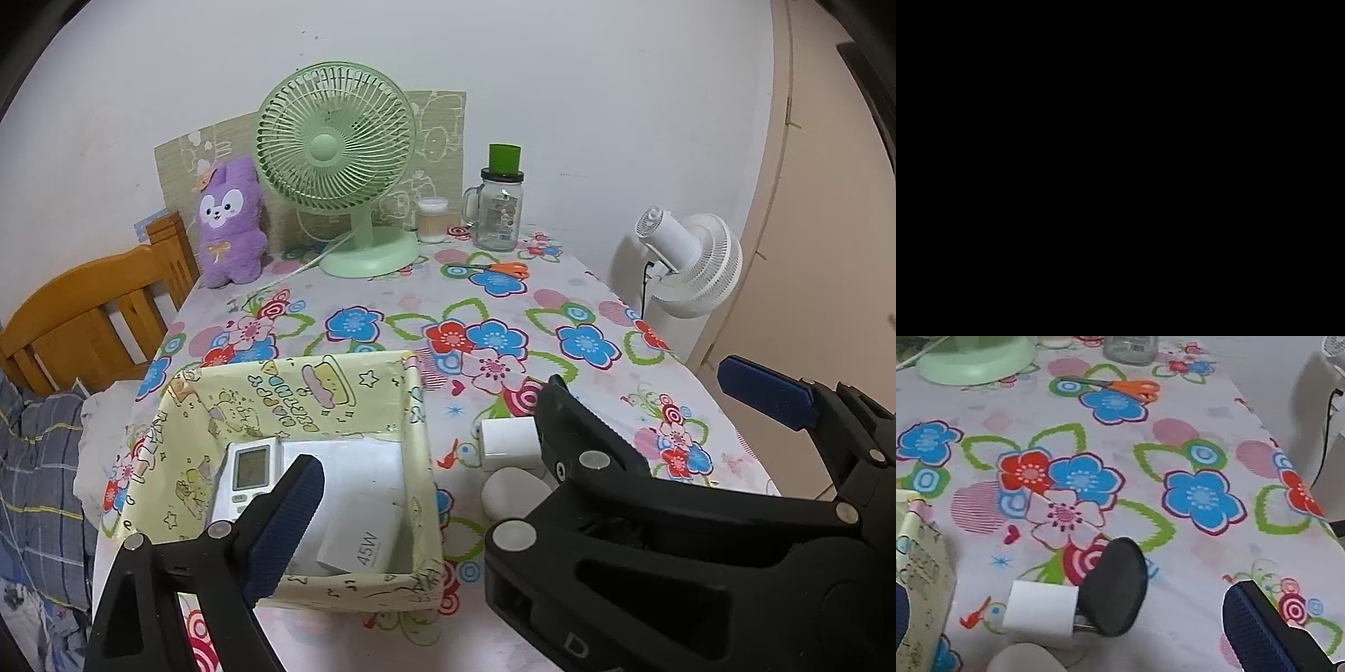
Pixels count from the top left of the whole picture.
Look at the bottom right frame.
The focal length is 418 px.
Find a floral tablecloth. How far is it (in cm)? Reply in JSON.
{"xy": [1041, 426], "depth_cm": 46.3}
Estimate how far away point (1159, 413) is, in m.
0.48
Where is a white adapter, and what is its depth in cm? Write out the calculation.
Position in the image: (1041, 612)
Edges: (1005, 610), (1075, 618)
Size in the image = sqrt((1075 - 1005)**2 + (618 - 610)**2) = 70 px
Actual size ~ 4.7 cm
Distance from the camera = focal length * actual size / size in the image = 418 * 4.7 / 70 = 28.1 cm
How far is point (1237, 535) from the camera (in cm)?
34.3
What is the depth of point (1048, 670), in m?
0.24
